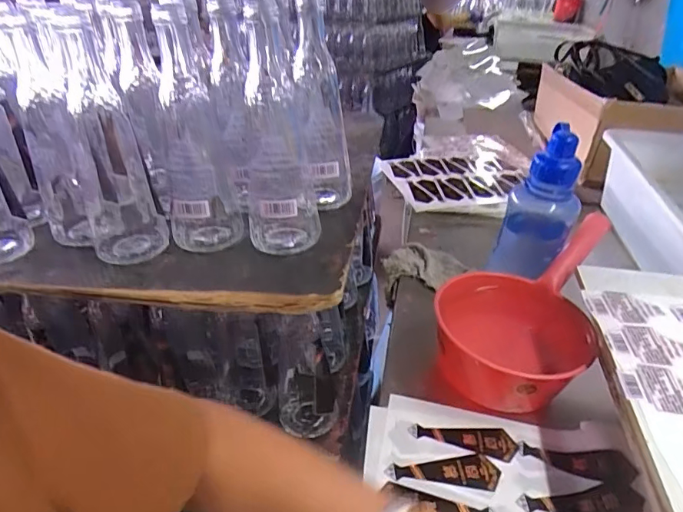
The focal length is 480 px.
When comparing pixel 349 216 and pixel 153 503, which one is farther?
pixel 349 216

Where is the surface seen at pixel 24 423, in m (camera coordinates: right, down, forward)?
(-0.132, 0.070, 0.197)

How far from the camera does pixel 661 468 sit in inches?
13.65

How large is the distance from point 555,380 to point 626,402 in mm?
73

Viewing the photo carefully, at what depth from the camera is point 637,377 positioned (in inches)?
16.54

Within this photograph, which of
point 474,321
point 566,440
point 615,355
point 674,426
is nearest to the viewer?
point 674,426

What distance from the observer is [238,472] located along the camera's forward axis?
0.297 metres

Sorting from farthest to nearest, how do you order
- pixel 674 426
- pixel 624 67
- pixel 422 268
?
1. pixel 624 67
2. pixel 422 268
3. pixel 674 426

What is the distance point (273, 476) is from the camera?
29.5cm

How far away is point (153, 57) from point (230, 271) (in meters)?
0.212

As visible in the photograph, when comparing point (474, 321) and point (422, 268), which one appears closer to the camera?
point (474, 321)

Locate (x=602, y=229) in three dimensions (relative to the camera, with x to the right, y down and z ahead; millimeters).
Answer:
(348, -35, 637)

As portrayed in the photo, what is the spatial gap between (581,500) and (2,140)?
2.167 ft

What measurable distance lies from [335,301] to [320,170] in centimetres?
16.6

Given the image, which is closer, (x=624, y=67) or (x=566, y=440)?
(x=566, y=440)

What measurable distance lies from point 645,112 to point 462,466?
3.104 ft

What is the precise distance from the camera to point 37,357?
0.213 m

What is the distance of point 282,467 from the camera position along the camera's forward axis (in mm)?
299

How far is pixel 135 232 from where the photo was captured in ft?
1.545

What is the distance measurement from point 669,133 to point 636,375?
2.797 feet

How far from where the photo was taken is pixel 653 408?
39.1cm

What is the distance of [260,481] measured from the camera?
0.966 ft

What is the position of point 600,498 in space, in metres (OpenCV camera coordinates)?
(0.236, 0.222, 0.437)
